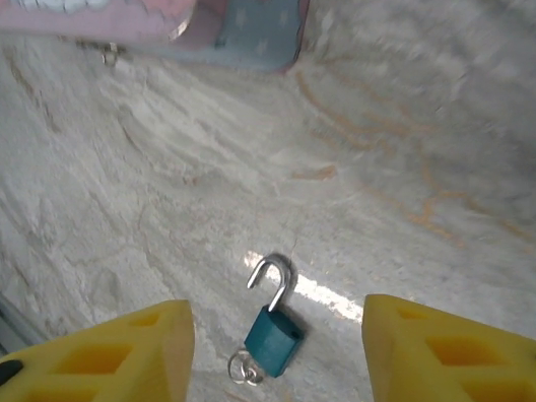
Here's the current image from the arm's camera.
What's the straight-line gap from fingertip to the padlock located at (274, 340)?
roughly 10.6cm
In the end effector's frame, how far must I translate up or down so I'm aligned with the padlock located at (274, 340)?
8.4cm down
